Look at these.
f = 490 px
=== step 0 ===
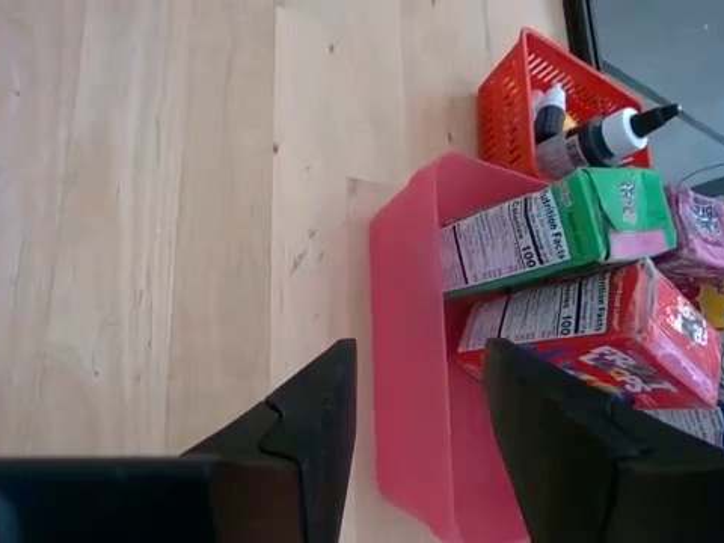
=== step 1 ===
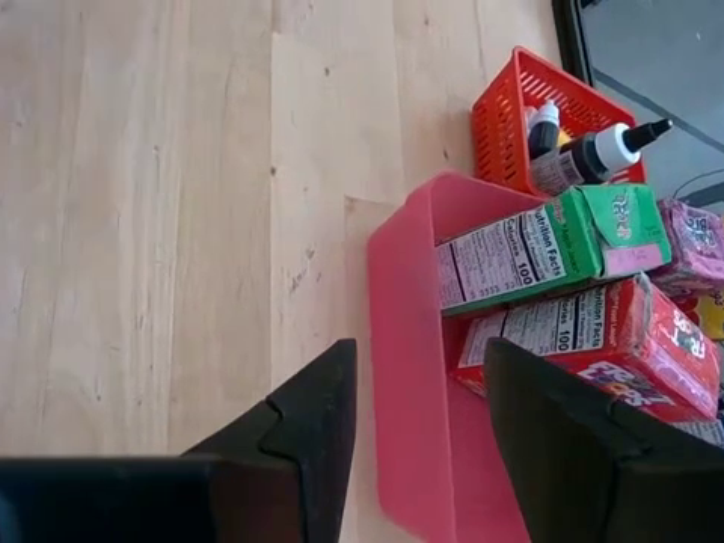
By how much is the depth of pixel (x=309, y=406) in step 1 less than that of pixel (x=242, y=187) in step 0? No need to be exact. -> 18 cm
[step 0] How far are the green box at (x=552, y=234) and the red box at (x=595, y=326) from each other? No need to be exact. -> ~5 cm
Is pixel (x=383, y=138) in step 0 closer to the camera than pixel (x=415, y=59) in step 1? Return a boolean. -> true
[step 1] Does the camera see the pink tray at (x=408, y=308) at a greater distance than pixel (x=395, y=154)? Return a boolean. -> false
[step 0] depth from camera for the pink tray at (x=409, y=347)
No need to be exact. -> ~24 cm
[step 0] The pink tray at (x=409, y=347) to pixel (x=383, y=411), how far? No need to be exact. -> ~4 cm
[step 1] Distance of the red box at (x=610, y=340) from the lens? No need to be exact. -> ~21 cm
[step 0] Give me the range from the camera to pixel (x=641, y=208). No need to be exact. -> ~23 cm
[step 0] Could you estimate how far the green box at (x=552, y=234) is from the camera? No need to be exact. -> ~22 cm
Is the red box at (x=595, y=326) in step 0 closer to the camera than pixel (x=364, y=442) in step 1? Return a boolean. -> true
